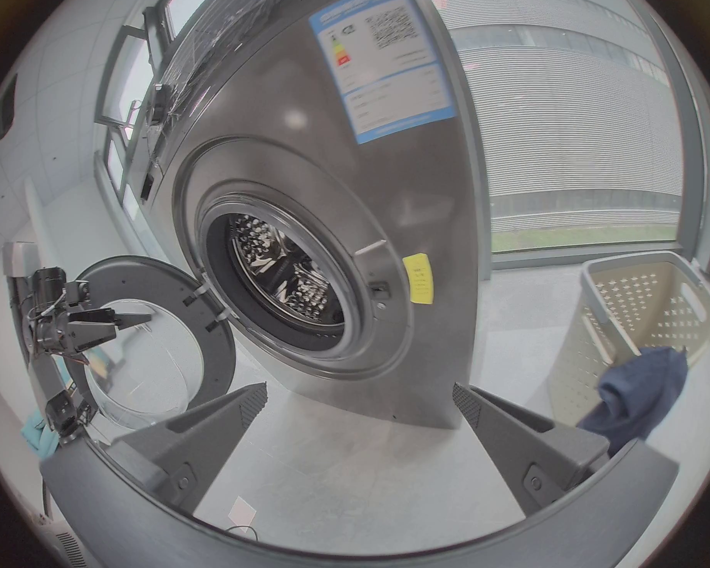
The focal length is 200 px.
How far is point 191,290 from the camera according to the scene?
0.34m

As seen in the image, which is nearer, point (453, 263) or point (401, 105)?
point (401, 105)

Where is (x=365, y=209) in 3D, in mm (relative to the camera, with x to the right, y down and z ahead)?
(8, -60, 155)

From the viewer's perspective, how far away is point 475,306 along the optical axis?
0.17m

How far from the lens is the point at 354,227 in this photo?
0.17m

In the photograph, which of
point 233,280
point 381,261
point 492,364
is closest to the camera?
point 381,261

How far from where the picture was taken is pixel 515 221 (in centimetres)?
73.1

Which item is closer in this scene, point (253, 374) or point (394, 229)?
point (394, 229)

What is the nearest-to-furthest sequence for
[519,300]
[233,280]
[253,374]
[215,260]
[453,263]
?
[453,263] < [215,260] < [233,280] < [519,300] < [253,374]

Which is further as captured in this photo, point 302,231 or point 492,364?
point 492,364

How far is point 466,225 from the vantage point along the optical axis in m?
0.13

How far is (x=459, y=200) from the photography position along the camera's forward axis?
0.12 meters

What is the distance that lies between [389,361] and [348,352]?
0.223 ft

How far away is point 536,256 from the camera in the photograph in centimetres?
71.8

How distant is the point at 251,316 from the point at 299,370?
0.17 m

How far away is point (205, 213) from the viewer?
237mm

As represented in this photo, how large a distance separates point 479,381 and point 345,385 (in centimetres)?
39.6

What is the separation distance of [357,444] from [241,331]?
1.438 ft

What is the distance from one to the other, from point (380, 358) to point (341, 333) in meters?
0.11

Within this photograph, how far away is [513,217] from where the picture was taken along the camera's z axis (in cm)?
72.3

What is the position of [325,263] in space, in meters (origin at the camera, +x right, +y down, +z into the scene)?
(-0.031, -0.022, 0.211)

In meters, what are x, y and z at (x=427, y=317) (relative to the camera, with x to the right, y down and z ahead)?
(0.075, 0.035, 0.200)

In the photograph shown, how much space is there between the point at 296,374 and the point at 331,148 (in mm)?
515
